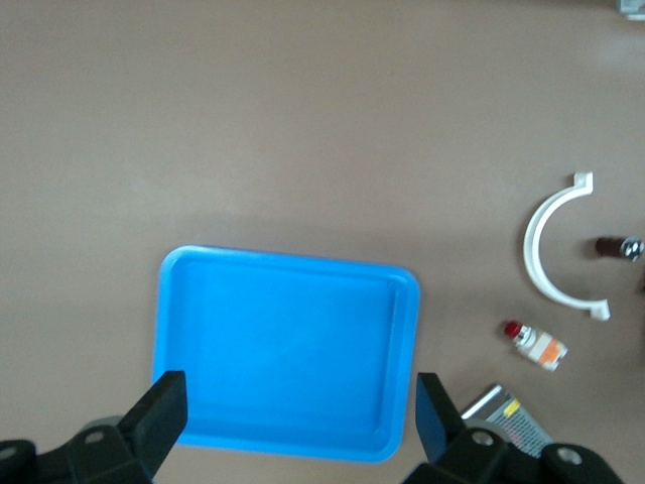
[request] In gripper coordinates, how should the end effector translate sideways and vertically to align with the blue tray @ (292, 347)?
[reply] Left 35 mm / down 107 mm
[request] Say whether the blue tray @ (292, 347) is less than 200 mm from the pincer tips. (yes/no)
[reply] No
